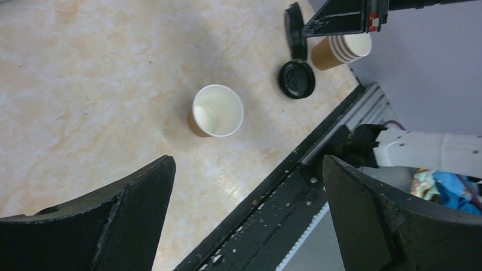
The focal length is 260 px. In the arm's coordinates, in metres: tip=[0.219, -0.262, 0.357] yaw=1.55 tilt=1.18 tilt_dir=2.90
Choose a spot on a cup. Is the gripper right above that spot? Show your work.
Cup: pixel (216, 113)
Spot straight below the gripper: (155, 183)
Offset right in the image ~ 0.100 m
Offset up in the image ~ 0.136 m
Image right, in the arm's axes = (cos(yaw), sin(yaw)) = (cos(1.55), sin(1.55)) = (0.021, 1.000)
Image up, in the arm's axes = (-sin(yaw), cos(yaw)) = (-1.000, 0.021)
Move = offset right * image right + offset up * image up = 0.100 * (0.021, 1.000) + 0.136 * (-1.000, 0.021) = (-0.134, 0.103) m
New position = tip + move = (0.219, -0.262) + (-0.134, 0.103) = (0.085, -0.159) m
Distance to move = sqrt((-0.134)**2 + 0.103**2) = 0.169 m
Lined up (within 0.02 m)? 0.169 >= 0.02, so no
